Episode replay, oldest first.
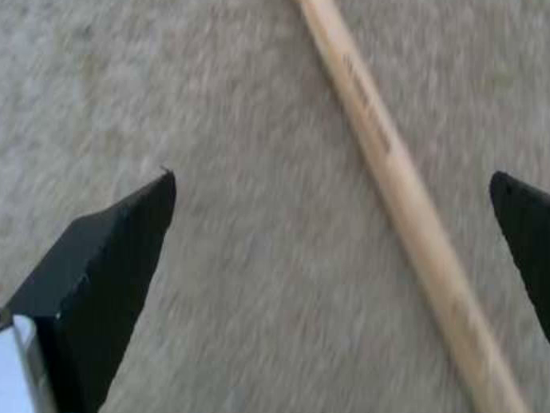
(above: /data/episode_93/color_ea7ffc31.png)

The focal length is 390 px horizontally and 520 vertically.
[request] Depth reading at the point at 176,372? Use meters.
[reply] 0.145 m
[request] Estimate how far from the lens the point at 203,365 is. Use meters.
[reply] 0.143 m
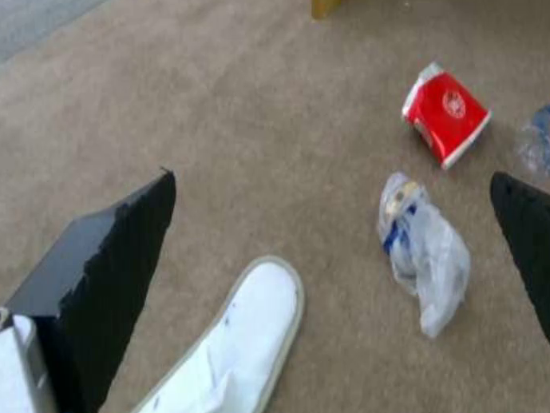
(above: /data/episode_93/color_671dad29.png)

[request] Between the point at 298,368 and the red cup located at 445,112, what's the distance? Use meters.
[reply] 0.347 m
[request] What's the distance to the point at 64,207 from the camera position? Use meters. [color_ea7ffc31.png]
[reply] 0.160 m
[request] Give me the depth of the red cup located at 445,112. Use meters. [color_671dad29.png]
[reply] 0.532 m
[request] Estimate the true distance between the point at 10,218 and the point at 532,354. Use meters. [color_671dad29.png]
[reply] 0.676 m
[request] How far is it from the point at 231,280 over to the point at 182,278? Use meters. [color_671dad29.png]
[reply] 0.060 m
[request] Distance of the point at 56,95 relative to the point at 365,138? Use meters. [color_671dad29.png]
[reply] 0.600 m
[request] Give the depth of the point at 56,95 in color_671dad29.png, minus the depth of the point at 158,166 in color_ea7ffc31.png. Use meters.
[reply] 0.607 m
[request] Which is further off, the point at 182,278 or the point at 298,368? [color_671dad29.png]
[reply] the point at 182,278
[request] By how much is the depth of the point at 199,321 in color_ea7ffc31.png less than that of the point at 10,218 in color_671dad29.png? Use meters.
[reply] 0.423 m
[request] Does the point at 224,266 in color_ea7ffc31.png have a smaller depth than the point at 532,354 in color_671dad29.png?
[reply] yes
